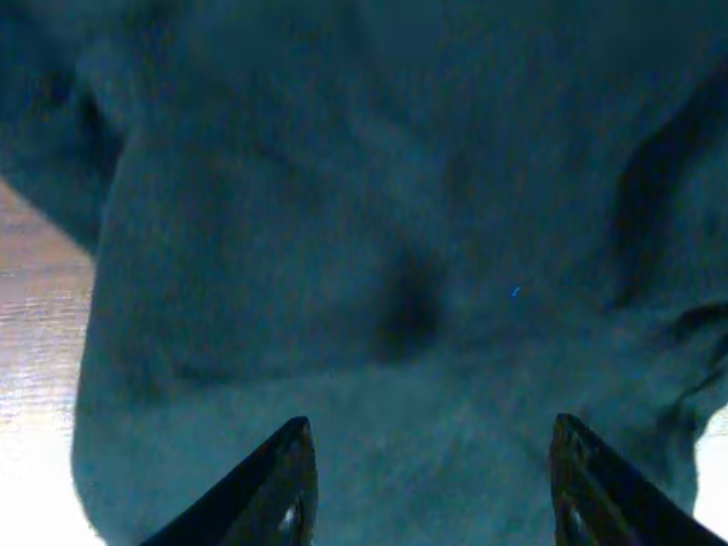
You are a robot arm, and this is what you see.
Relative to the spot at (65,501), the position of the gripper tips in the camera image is higher.
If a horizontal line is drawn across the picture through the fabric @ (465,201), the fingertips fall below it.
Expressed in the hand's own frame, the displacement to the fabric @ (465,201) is 0.8 cm right, 3.0 cm up and 4.6 cm forward.
